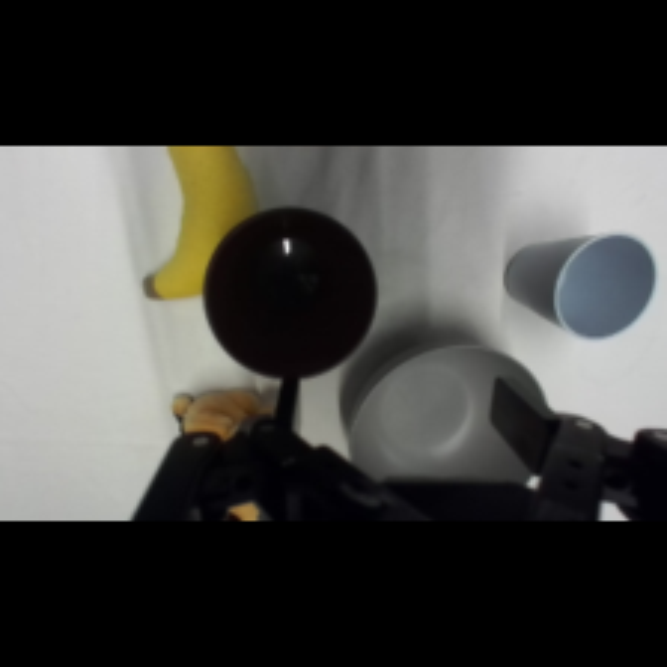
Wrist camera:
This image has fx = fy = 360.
Input: Give me the direct distance from the grey bowl @ (x=433, y=409) to the spot @ (x=287, y=290).
Output: approx 19.0 centimetres
Input: What distance separates the spot @ (x=287, y=290) from the camera?
Output: Its depth is about 30.6 centimetres.
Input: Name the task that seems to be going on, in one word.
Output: Grasping
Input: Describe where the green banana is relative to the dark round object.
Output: The banana is yellow, and it's to the upper left.
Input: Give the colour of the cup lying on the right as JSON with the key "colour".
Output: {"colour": "blue"}
Input: Along the viewing direction, how far away is the grey bowl @ (x=433, y=409)?
Output: It's roughly 36.6 centimetres from the lens.
Input: So how far away from us is pixel (x=650, y=269) in this picture?
Output: It's about 26.1 centimetres away.
